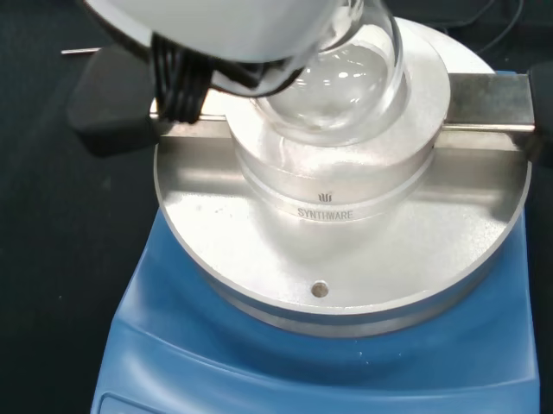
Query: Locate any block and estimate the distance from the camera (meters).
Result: 346,203, 0.184 metres
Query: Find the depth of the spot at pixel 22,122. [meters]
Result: 0.350
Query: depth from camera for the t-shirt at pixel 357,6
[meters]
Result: T-shirt not found
